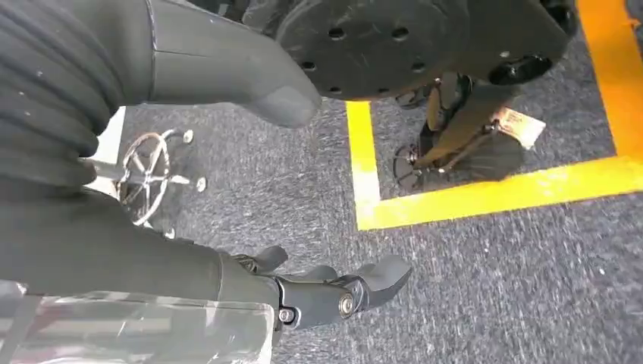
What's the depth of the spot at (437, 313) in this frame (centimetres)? Around 63.6 centimetres.
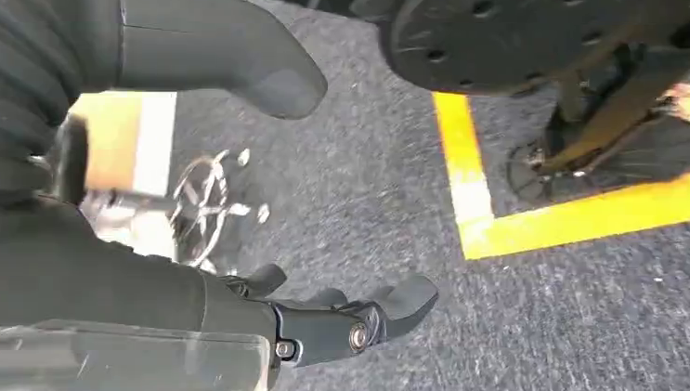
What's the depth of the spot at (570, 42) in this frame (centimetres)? Around 17.6 centimetres.
